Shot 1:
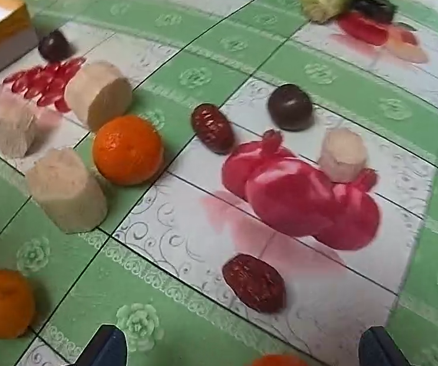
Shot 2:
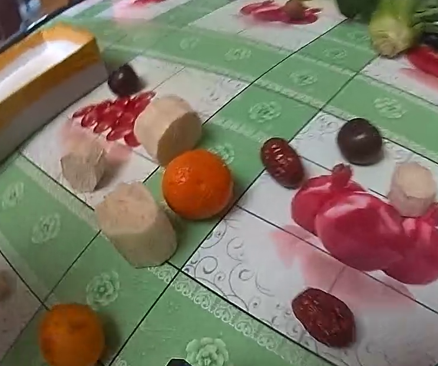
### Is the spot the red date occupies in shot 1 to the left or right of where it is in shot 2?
left

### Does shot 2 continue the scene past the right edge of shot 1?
no

